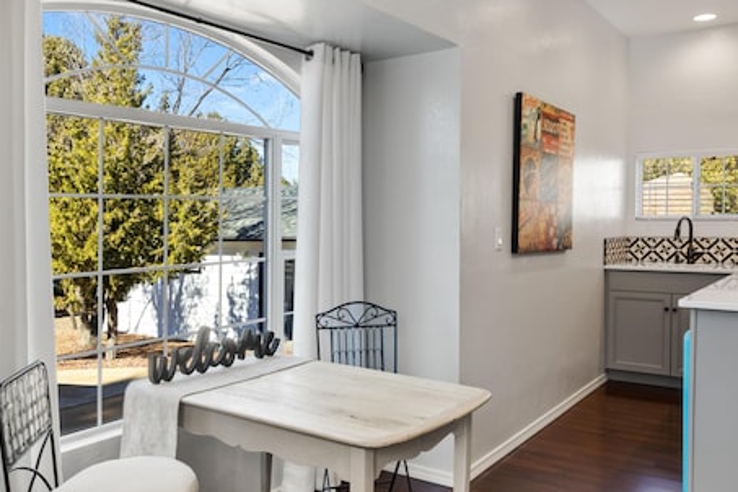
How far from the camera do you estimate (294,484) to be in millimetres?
3109

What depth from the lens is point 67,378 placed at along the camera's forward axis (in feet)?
8.10

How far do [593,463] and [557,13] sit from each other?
9.32 feet

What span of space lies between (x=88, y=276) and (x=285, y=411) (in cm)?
98

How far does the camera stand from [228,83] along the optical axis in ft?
9.85

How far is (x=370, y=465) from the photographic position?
183 centimetres

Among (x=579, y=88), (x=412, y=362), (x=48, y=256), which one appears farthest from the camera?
(x=579, y=88)

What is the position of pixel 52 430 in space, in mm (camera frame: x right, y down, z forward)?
(-1000, 584, 2080)

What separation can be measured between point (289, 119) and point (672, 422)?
3.22 meters

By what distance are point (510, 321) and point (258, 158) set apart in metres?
1.74

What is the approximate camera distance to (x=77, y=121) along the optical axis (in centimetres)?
243

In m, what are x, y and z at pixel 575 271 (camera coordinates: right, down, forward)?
(1.52, 0.18, 4.76)

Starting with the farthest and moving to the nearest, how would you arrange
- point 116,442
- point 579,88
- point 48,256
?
point 579,88 > point 116,442 > point 48,256

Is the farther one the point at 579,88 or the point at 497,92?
the point at 579,88

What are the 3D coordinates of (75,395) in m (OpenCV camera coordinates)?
(-1.11, 0.57, 2.49)

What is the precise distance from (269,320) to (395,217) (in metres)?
0.86

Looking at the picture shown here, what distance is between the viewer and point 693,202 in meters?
5.64

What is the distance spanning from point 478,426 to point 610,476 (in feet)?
2.40

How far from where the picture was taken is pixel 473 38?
3345mm

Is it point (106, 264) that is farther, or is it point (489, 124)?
point (489, 124)

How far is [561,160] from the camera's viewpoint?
433cm

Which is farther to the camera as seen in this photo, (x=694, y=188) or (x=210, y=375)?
(x=694, y=188)

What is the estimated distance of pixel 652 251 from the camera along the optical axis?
19.0 ft
